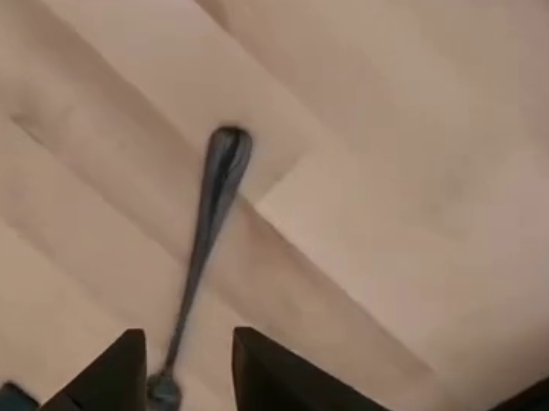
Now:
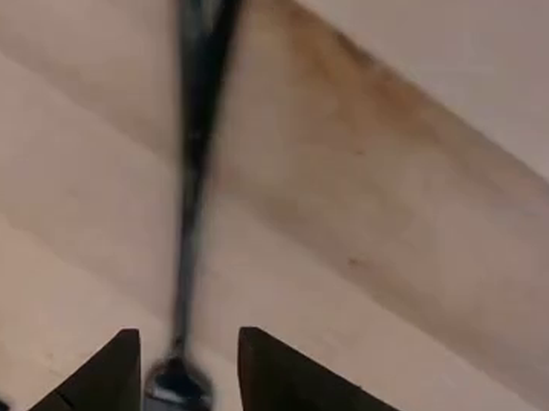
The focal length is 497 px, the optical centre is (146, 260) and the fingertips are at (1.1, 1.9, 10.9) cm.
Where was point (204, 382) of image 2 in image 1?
[179, 390]
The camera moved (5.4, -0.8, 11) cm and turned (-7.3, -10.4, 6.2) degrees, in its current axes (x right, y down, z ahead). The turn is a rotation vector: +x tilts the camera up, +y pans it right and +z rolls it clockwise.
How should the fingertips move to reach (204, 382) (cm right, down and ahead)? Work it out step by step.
Same point in image 1: (179, 390)
Lens distortion: small
With the camera's turn undone = (179, 390) rotated by (7.3, 10.4, -6.2) degrees = (280, 318)
Shift in x = 280 - 204 = 76 px
Pixels from centre = 280 - 146 = 134 px
Depth = (focal length * move right - pixels from centre * move ahead) / shift = (497 * 5.4 - 134 * 11) / 76 = (2683.8 - 1474) / 76 = 1209.8 / 76 = 15.9 cm
Right of the camera = (x - centre x) * depth / focal length = (204 - 146) * 15.9 / 497 = 1.9 cm
Down from the camera = (y - centre y) * depth / focal length = (382 - 260) * 15.9 / 497 = 3.9 cm
Offset = (right, down, depth) - fingertips = (1.9, 3.9, 15.9) - (1.1, 1.9, 10.9) = (0.8, 2.0, 5.0) cm
Between the fingers? no
